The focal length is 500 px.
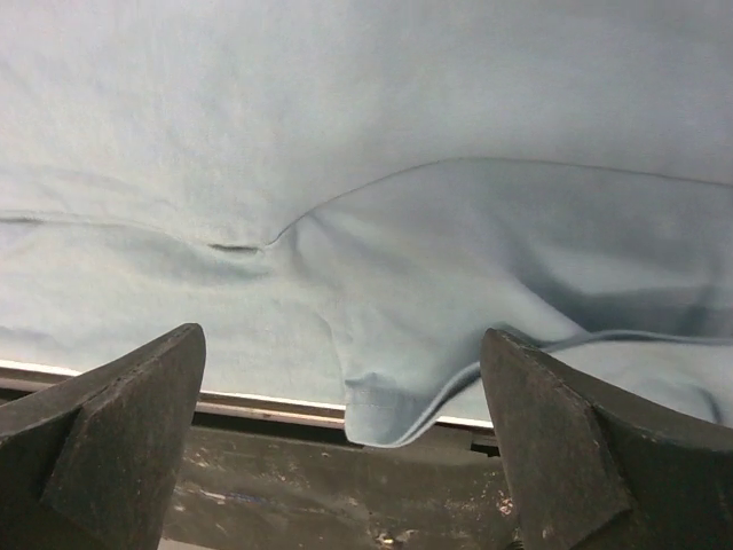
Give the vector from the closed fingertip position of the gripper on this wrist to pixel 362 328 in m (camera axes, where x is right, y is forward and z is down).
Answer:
(0.006, 0.080, 0.007)

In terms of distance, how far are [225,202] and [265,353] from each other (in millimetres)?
82

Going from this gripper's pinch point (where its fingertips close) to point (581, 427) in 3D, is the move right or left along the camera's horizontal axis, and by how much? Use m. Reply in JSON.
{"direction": "right", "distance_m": 0.045}

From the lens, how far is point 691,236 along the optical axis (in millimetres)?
176

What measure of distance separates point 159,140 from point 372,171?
90 mm

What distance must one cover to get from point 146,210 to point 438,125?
13.4 centimetres

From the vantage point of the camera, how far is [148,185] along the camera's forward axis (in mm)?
214

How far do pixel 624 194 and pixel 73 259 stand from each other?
249 mm

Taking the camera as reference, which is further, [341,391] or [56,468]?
[341,391]

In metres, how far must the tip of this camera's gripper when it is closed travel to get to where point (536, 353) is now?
0.056

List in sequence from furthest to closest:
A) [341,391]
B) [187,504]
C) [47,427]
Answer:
[187,504], [341,391], [47,427]

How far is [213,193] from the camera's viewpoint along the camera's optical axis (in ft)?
0.688

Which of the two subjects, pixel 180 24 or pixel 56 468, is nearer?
pixel 56 468

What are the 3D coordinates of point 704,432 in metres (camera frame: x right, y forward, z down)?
(0.049, 0.073, 0.023)

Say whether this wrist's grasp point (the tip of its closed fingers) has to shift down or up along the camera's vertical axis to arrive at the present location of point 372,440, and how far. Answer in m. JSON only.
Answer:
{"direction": "down", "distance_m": 0.064}

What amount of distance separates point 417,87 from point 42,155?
0.170 m

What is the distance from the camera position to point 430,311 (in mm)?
217

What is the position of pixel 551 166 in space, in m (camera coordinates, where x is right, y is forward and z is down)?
(0.064, 0.175, -0.038)

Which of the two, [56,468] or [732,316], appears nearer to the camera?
[56,468]

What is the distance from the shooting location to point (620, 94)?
0.523ft

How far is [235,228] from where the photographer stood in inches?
8.53

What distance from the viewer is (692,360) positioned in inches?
7.69

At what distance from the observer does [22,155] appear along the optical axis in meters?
0.220

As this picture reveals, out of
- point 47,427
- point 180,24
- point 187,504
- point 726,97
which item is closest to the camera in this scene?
point 47,427

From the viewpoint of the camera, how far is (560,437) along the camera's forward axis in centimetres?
9.5

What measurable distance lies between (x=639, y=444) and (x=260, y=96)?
166 millimetres

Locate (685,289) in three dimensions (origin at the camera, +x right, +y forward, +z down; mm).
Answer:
(118, 186, 5)
